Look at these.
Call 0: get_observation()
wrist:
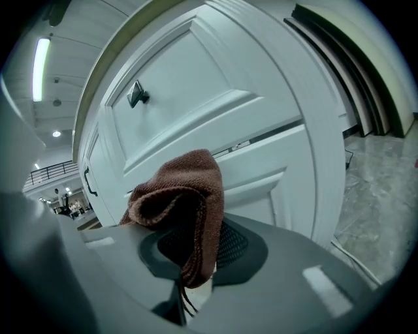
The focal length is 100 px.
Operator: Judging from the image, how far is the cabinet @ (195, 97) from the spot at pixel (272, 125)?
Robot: 79mm.
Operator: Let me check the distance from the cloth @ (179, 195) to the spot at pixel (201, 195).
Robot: 18mm.
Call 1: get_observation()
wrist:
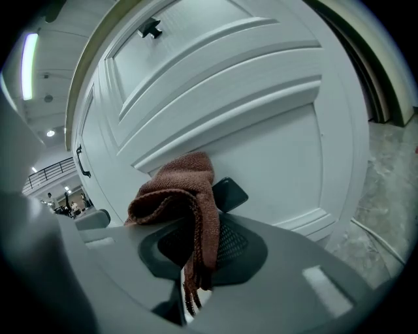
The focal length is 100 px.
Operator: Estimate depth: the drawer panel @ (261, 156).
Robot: 82mm.
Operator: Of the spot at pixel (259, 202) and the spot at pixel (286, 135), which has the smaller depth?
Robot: The spot at pixel (286, 135).
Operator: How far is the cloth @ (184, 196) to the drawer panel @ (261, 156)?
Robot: 76mm.
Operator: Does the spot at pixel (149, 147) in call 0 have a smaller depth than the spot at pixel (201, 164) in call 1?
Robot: No.
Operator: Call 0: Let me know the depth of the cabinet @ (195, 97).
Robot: 92mm.
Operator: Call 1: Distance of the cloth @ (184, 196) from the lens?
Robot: 80mm.
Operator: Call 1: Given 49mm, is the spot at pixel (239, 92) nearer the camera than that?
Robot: No.
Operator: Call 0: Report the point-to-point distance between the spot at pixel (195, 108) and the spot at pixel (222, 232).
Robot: 124mm.
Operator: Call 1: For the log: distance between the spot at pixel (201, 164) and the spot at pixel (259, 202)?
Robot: 75mm.
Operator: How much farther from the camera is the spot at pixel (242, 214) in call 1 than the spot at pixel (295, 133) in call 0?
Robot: 37mm.
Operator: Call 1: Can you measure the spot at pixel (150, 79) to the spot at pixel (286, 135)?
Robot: 147mm.
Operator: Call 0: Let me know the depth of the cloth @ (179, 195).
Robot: 79mm.
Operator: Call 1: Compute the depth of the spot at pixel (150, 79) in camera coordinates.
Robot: 78mm.
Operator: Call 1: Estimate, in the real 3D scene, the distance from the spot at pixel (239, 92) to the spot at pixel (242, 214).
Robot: 123mm.
